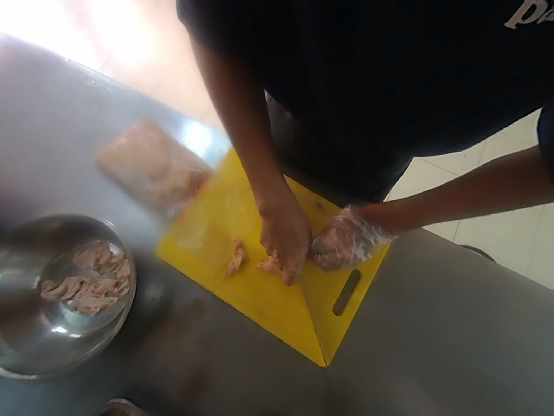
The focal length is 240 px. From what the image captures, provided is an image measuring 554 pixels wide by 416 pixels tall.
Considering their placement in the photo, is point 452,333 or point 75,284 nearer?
point 75,284

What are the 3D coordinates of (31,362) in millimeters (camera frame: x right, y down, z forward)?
(-325, 205, 311)

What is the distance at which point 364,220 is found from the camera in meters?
0.343

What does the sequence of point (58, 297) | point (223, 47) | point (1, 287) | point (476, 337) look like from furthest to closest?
point (476, 337) → point (58, 297) → point (1, 287) → point (223, 47)

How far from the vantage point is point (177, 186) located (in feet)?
1.337

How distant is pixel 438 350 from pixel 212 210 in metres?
0.580

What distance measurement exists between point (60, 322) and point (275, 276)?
0.338 m

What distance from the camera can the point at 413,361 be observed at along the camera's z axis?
51.1cm

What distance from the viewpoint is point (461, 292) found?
56.8 centimetres

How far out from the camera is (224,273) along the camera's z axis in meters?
0.393

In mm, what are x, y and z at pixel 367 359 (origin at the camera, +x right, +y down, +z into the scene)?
(188, 314, 487)

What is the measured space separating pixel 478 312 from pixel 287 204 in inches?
22.14

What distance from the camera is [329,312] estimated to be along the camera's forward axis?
1.286ft

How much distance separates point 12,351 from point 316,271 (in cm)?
43.3

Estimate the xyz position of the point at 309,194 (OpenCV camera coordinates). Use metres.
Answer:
(0.060, -0.025, 0.434)

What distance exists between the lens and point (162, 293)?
0.440 m

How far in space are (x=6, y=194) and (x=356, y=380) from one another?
950 millimetres

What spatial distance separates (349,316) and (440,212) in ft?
0.703

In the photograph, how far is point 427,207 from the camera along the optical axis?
324mm

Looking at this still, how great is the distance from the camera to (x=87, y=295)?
15.78 inches

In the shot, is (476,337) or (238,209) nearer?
(238,209)

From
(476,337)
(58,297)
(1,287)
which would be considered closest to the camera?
(1,287)

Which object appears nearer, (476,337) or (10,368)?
(10,368)
